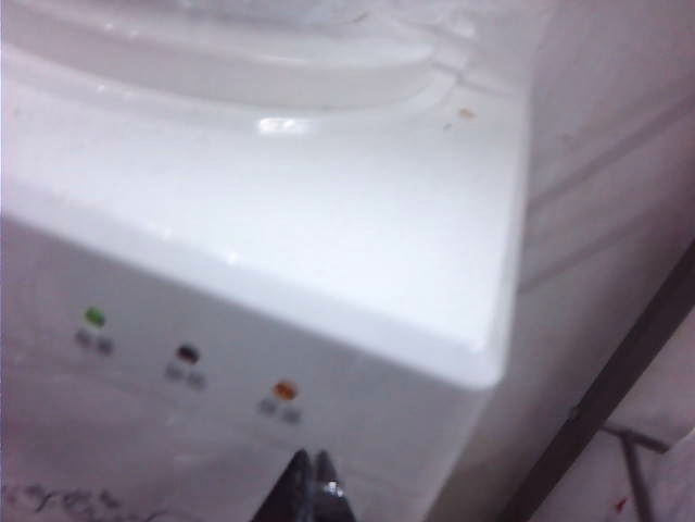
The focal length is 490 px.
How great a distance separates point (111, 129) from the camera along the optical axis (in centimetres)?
13.4

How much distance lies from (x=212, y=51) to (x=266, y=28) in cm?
2.5

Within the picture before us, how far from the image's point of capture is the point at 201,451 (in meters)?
0.128

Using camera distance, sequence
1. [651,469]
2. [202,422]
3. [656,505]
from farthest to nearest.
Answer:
[651,469] → [656,505] → [202,422]

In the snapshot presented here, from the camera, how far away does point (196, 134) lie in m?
0.142

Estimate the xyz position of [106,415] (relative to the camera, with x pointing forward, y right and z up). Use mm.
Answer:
(131, -65, -41)

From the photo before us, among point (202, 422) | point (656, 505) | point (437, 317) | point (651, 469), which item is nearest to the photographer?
point (437, 317)

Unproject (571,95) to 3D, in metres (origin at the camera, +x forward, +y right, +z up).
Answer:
(0.334, 0.147, 0.110)

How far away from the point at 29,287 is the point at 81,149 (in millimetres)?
36

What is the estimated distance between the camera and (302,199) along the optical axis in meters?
0.125

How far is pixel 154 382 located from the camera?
0.118 metres

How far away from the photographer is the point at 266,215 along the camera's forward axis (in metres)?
0.116

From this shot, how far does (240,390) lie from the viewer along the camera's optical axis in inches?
4.41

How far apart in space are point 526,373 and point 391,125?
1.157 ft

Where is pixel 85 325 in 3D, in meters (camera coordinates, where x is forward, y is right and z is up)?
(0.115, -0.062, -0.015)

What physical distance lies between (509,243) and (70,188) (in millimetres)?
107

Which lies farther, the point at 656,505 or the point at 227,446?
the point at 656,505

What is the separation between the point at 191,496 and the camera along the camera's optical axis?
0.459 ft

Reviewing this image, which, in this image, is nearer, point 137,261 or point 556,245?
point 137,261

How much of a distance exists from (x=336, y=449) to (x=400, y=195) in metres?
0.068

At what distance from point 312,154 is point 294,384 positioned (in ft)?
0.231

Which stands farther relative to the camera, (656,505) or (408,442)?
(656,505)

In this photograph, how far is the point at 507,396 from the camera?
1.574 ft
